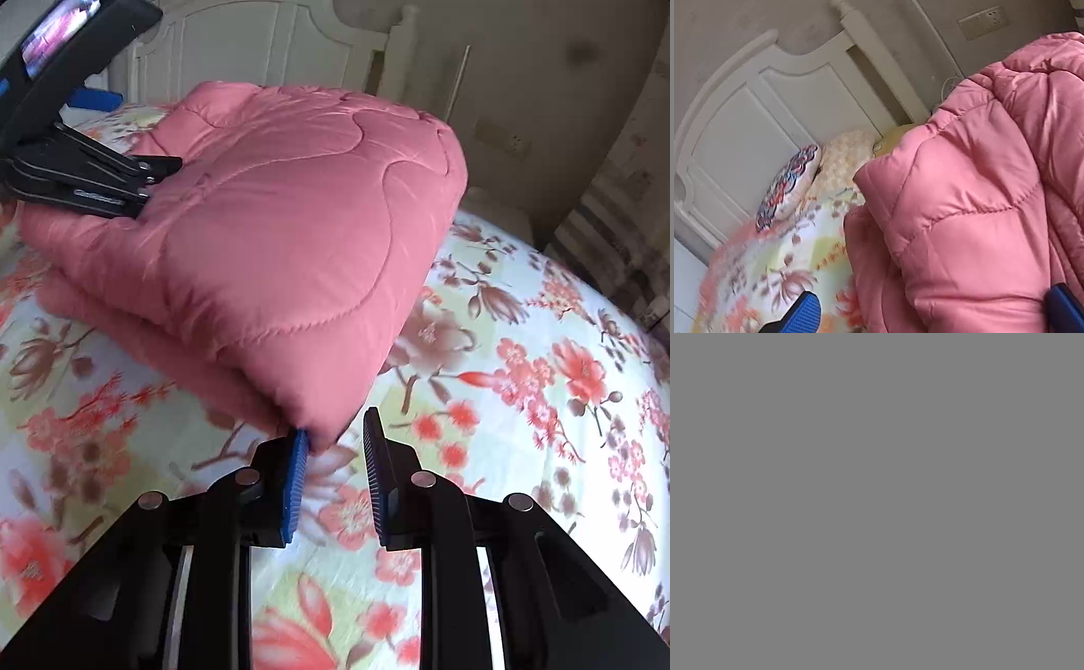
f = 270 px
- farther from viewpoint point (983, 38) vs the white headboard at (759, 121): the white headboard at (759, 121)
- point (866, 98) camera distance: 1035 millimetres
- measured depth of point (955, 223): 112 millimetres
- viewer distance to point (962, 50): 924 millimetres
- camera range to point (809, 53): 966 millimetres
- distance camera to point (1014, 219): 107 millimetres
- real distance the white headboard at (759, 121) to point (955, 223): 1194 millimetres
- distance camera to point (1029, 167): 117 millimetres
